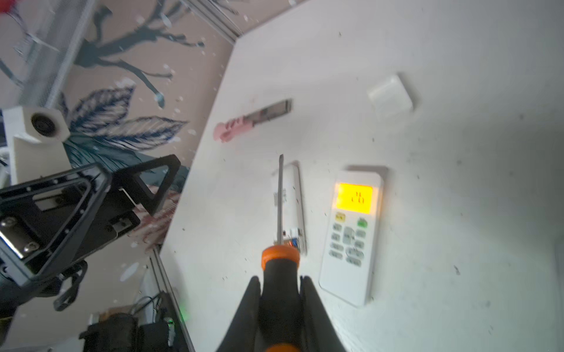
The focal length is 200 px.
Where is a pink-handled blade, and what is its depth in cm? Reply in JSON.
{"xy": [253, 119], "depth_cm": 43.1}
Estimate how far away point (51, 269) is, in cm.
13.9
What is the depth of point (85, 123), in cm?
51.4
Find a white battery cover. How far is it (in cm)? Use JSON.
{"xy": [391, 96], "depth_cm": 23.8}
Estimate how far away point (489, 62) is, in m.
0.19
